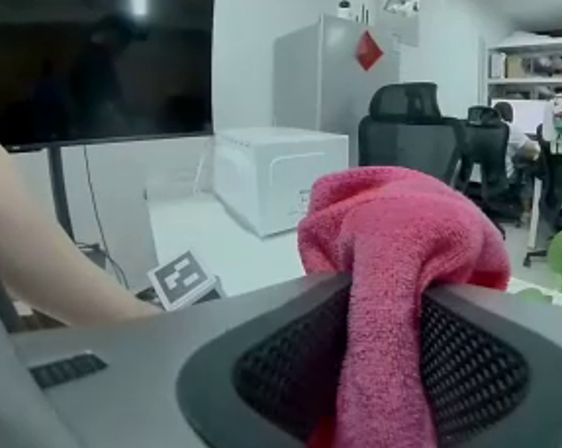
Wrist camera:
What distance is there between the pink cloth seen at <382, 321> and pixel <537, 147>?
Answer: about 2752 millimeters
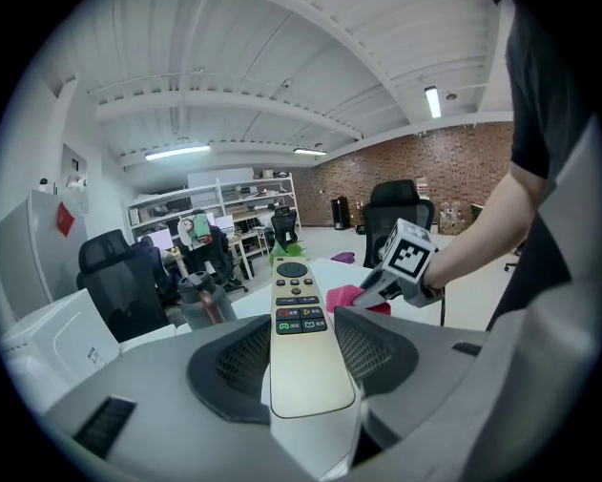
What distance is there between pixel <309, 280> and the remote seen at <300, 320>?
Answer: about 40 millimeters
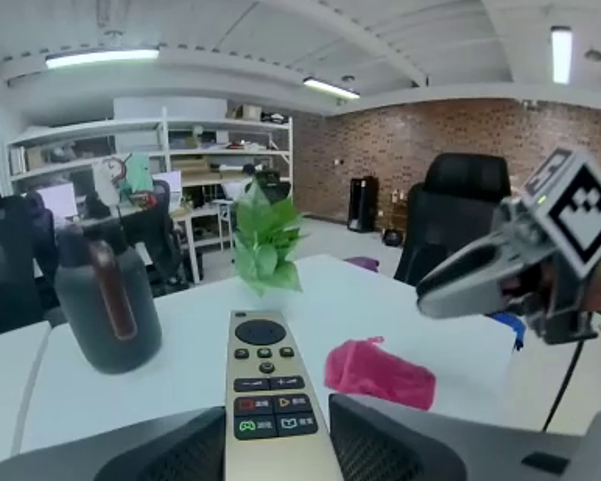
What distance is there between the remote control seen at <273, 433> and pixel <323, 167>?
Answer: about 5904 millimeters
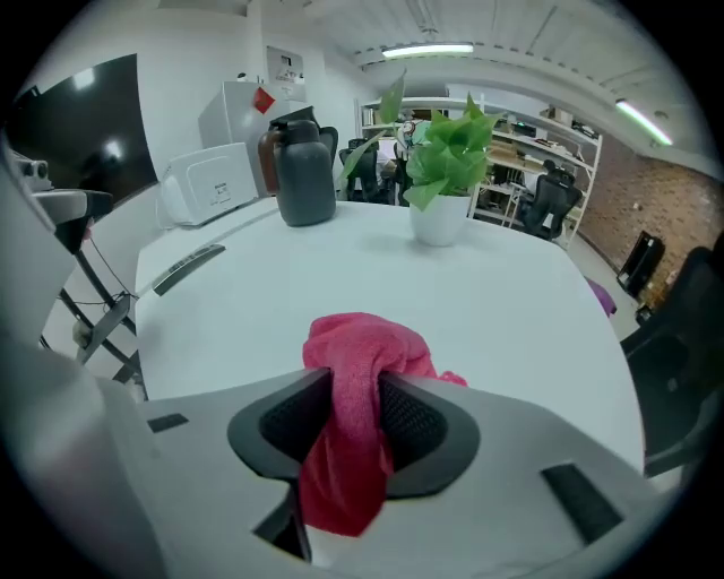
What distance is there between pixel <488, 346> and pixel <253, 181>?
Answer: about 871 millimeters
